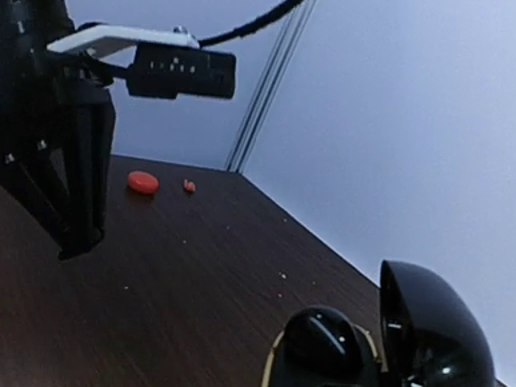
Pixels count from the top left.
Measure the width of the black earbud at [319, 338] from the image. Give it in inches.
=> 0.6 inches
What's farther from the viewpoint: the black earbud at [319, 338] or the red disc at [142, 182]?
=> the red disc
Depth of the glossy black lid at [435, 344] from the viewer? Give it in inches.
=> 2.8 inches
